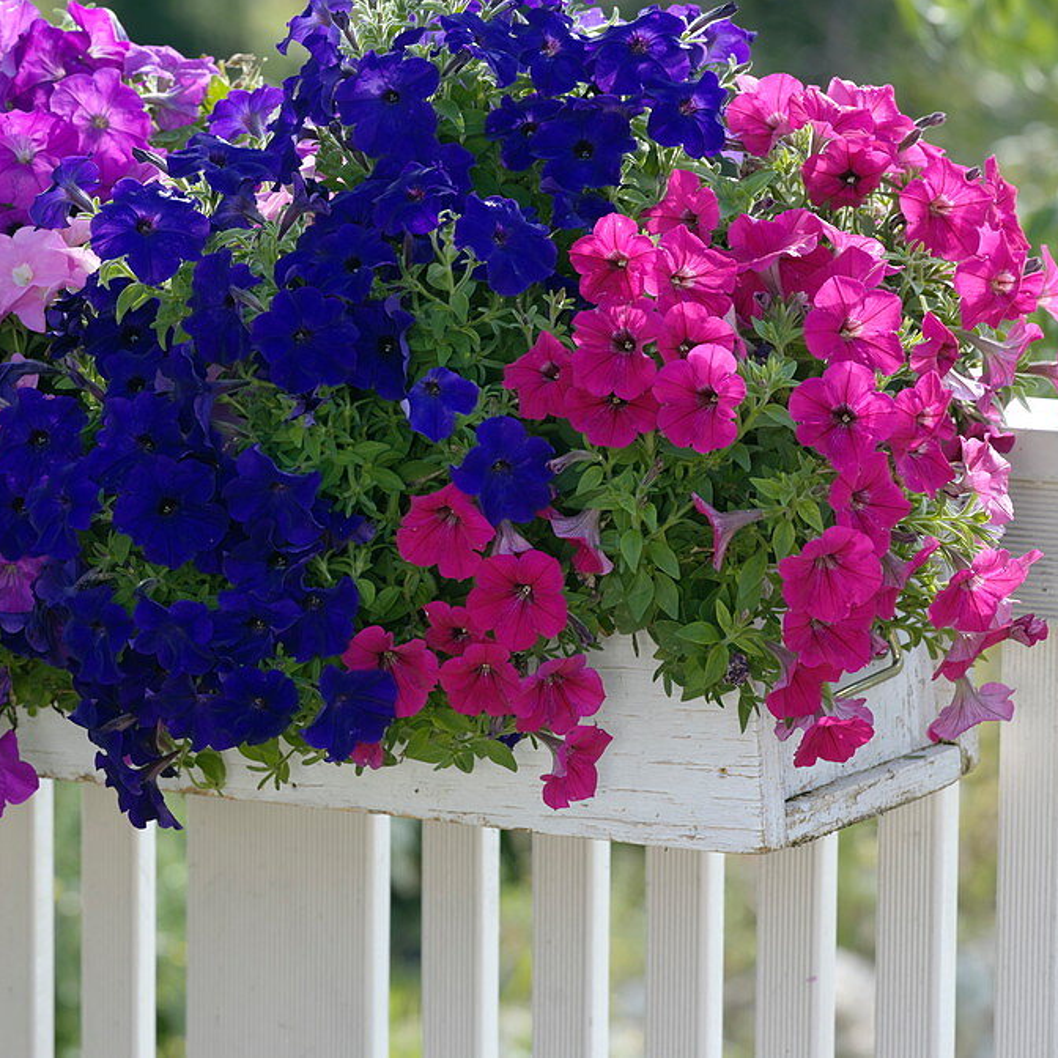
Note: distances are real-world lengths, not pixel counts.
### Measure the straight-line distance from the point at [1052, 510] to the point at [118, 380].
The 3D distance between the point at [1052, 510] and the point at [118, 380] comes to 2.0 ft.

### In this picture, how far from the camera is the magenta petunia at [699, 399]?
Along the camera's viewing axis, the magenta petunia at [699, 399] is 5.5 ft out.

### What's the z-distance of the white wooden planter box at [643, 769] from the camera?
The camera is separated from the white wooden planter box at [643, 769] by 5.8 ft.

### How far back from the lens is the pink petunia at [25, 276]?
Seen from the camera, the pink petunia at [25, 276] lies at a depth of 6.1 ft.

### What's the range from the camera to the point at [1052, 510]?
The range from the camera to the point at [1052, 510] is 6.2 ft.

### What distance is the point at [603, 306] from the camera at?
From where the picture was taken, the point at [603, 306] is about 5.6 ft away.

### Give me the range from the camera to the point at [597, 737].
From the viewpoint of this photo, the point at [597, 737] is 5.7 ft away.

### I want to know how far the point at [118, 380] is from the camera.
The distance between the camera and the point at [118, 380] comes out to 5.9 ft.

